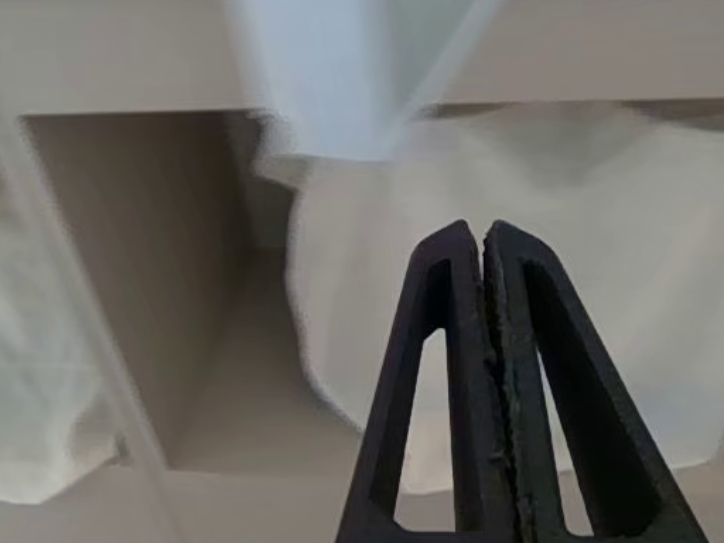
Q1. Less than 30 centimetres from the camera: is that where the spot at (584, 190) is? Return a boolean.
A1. false

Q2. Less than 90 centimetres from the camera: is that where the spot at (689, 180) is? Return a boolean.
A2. true

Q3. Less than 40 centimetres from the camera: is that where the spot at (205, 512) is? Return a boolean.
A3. false

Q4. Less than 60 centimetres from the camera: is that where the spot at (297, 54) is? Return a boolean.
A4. true

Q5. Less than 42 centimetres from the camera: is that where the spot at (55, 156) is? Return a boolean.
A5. false

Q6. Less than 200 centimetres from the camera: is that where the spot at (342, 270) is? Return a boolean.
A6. true

